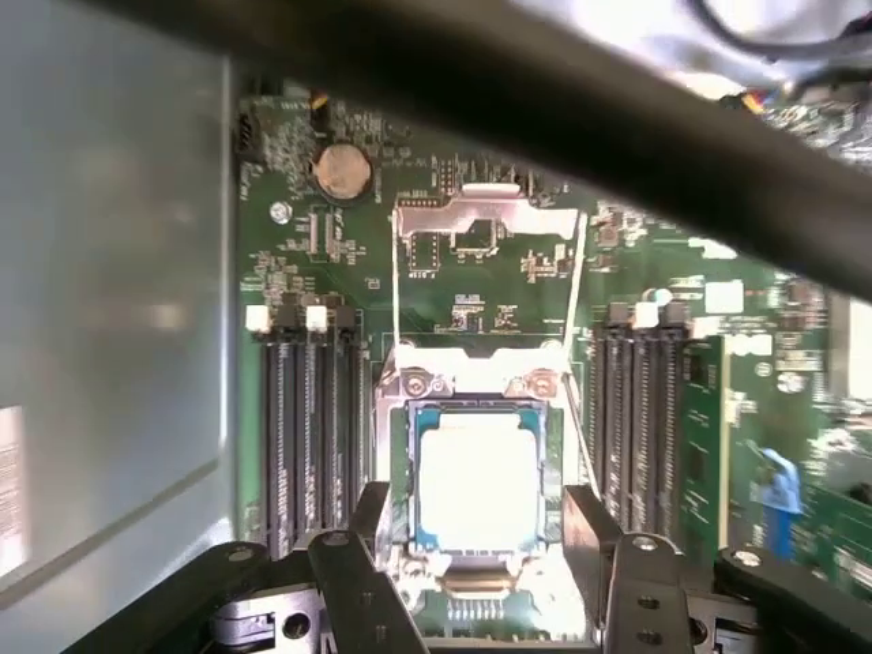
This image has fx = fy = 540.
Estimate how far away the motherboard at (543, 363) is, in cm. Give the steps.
Actual size ≈ 22.4 cm
Edges: (240, 363), (829, 363)
Size in the image = 829 - 240 = 589 px
Depth = focal length · actual size / size in the image = 540 · 22.4 / 589 = 20.5 cm
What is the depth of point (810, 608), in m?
0.083
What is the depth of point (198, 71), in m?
0.173
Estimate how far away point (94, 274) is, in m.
0.121
